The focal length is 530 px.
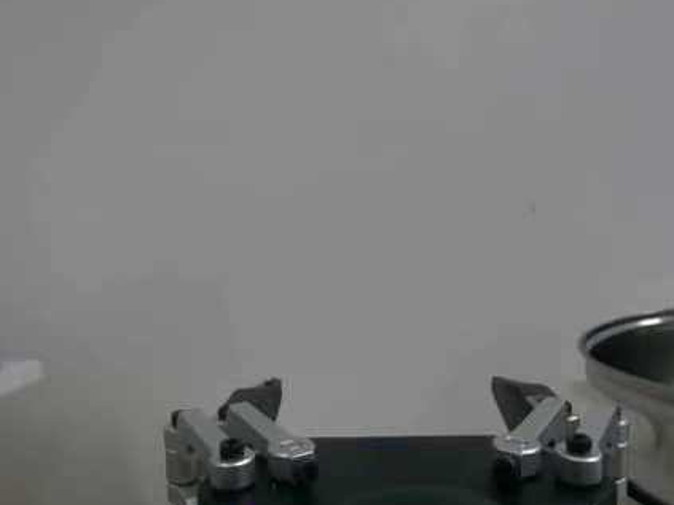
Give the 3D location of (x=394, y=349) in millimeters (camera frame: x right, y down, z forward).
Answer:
(73, 122, 655)

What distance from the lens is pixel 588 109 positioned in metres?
0.618

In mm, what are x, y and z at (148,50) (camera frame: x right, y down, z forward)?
(-233, -251, 666)

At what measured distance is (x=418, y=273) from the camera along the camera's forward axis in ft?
2.124

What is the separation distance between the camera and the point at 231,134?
2.170 ft

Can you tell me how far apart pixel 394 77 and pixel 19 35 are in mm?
474

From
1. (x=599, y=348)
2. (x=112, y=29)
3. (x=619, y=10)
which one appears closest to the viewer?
(x=599, y=348)

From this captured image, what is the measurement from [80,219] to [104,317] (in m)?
0.130

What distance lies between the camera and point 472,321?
0.644m

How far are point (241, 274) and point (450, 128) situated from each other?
316 mm

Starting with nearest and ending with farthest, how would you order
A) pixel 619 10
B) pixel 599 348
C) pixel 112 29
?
pixel 599 348
pixel 619 10
pixel 112 29

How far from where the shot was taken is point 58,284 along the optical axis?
27.23 inches

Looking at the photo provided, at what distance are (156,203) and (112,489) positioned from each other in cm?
38.4

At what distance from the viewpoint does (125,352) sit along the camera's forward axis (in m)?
0.688

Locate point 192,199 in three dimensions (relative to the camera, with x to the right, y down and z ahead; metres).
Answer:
(-0.182, -0.066, 0.670)

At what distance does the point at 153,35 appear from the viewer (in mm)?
664

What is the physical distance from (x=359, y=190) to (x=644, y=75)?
0.368 m

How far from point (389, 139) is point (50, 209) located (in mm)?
443

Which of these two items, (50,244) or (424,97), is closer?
(424,97)

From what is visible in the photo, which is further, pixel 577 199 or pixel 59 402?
pixel 59 402

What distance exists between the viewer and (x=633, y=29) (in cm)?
60.9

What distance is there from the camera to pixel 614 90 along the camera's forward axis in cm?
61.4
